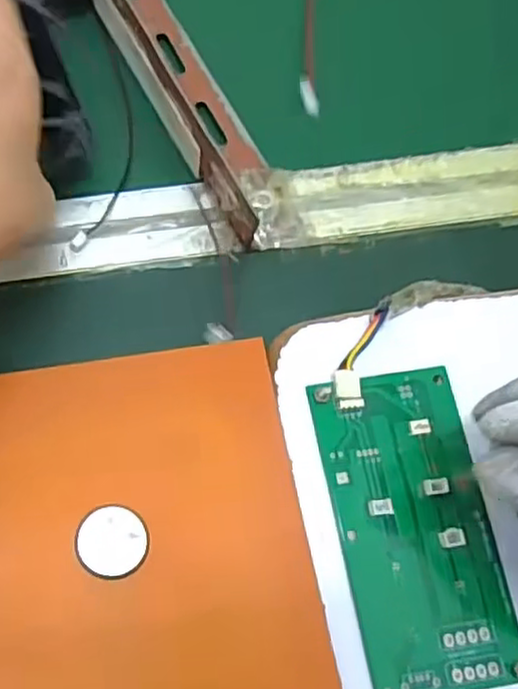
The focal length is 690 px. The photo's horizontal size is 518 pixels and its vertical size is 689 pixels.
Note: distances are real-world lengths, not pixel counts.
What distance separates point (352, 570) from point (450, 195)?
211 millimetres

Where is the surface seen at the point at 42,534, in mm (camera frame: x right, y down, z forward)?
(-88, 78, 266)

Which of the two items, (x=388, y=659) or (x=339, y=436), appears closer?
(x=388, y=659)

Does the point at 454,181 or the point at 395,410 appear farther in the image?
the point at 454,181

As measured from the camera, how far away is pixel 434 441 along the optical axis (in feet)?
1.032

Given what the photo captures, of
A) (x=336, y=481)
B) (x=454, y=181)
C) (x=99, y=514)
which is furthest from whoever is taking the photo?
(x=454, y=181)

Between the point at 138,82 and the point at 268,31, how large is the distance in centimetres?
21.0

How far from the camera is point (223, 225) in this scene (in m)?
0.357

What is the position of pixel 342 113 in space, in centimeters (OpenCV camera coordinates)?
(6.1, -17.6, 56.0)

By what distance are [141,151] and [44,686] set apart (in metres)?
0.269

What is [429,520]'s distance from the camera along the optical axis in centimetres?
30.0

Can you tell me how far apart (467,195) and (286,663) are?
0.261m

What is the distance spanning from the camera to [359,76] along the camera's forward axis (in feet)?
1.808

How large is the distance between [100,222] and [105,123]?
0.208ft

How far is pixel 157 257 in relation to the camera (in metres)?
0.350

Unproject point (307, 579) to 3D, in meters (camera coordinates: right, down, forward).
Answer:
(0.019, 0.097, 0.281)

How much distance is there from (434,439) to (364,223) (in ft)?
0.403

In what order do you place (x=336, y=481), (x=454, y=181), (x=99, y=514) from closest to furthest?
(x=99, y=514)
(x=336, y=481)
(x=454, y=181)

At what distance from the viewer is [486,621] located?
291 mm

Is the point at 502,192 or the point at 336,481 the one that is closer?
the point at 336,481

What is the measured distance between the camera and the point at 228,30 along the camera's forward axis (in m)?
0.559

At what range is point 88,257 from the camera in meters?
0.341

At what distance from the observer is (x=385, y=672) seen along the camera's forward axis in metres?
0.277
